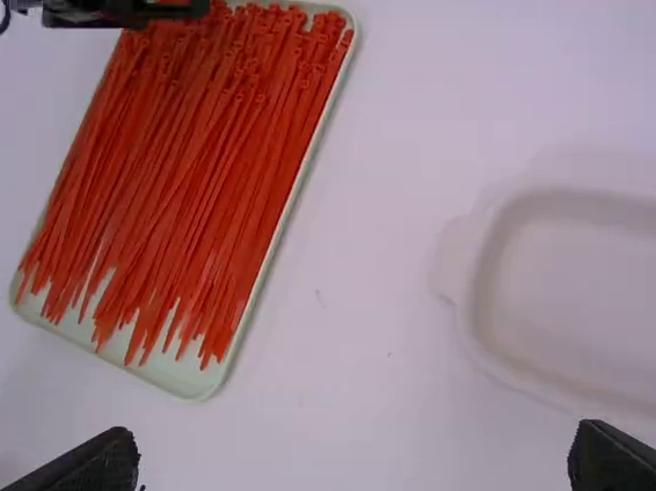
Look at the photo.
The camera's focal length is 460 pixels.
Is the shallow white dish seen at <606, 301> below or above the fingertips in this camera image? above
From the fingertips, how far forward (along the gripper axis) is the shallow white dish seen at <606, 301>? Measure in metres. 0.209
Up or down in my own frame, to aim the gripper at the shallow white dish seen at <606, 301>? down
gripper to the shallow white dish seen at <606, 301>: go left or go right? right
